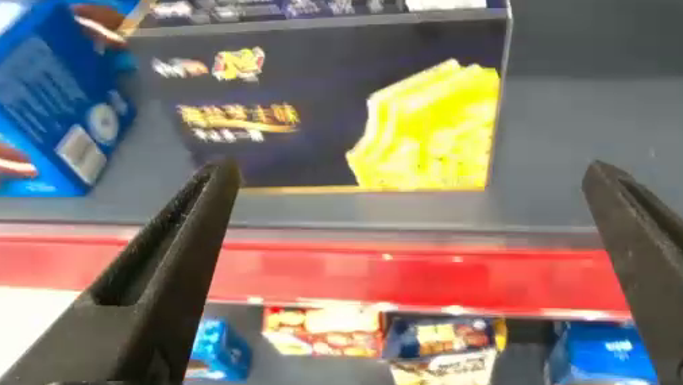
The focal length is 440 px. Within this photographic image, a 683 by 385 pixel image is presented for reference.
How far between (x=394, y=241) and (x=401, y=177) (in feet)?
0.122

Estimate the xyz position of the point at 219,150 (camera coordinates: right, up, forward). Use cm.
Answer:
(-6.2, 2.1, 23.1)

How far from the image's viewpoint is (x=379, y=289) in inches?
8.32

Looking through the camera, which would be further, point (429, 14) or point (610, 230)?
point (429, 14)

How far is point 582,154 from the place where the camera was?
0.740 ft

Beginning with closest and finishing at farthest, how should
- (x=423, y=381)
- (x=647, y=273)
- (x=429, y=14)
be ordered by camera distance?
(x=647, y=273) → (x=429, y=14) → (x=423, y=381)

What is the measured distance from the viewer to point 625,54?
0.276 m

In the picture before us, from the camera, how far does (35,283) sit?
248mm

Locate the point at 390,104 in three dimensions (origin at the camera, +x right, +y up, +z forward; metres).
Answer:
(0.022, 0.038, 0.191)

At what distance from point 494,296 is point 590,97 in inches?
5.49

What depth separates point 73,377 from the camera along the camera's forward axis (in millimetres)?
67

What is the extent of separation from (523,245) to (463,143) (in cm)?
5.2

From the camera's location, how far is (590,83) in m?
0.262

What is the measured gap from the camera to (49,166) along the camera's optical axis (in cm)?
23.7

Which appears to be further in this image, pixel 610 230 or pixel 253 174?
pixel 253 174

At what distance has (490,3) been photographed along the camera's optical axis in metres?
0.161

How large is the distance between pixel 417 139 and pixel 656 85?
17.0 centimetres

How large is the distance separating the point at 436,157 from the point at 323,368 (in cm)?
45.9

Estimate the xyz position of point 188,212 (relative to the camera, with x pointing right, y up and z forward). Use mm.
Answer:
(-34, -5, 103)

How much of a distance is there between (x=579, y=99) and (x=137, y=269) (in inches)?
10.06

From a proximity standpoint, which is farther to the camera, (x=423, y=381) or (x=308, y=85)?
(x=423, y=381)

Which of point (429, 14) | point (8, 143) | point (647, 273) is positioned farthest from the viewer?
point (8, 143)

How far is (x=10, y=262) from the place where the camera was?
9.33 inches
